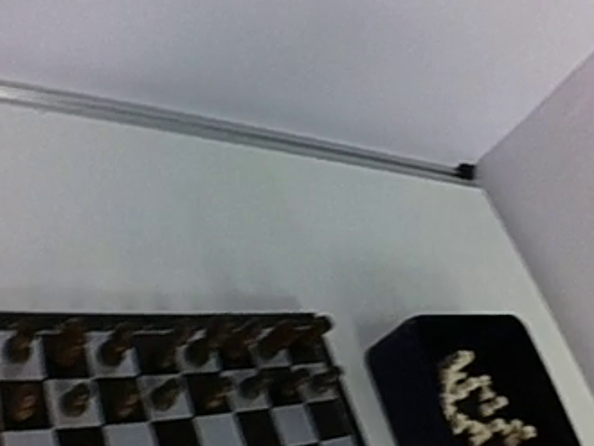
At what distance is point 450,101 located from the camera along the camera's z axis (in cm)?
76.6

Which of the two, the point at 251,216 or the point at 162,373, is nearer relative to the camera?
the point at 162,373

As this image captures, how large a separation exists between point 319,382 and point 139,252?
16.9 centimetres

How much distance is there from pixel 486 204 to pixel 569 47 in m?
0.255

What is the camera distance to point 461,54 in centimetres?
69.2

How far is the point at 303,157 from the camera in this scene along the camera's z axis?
0.671 meters

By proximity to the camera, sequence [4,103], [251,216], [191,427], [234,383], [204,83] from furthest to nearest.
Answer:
[204,83] → [251,216] → [4,103] → [234,383] → [191,427]

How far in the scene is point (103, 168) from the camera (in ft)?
1.620

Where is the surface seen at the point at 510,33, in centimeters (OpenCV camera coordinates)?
(25.7, -22.9, 68.6)

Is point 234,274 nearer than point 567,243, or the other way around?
point 234,274

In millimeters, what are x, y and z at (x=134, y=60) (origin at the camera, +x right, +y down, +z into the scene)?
(-152, -150, 542)

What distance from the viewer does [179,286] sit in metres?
0.465

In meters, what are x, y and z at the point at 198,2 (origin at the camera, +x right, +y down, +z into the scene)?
(-0.088, -0.193, 0.512)

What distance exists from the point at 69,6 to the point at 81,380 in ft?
0.995

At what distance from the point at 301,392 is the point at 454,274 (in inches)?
12.34

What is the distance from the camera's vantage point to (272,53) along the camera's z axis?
0.595m

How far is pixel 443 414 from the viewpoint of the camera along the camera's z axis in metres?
0.456

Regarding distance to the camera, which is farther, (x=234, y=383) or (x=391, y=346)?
(x=391, y=346)

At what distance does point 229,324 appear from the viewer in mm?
447

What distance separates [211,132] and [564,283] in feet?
1.712

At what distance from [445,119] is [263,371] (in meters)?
0.487

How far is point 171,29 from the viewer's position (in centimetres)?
52.7

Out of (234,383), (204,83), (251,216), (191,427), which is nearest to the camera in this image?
(191,427)
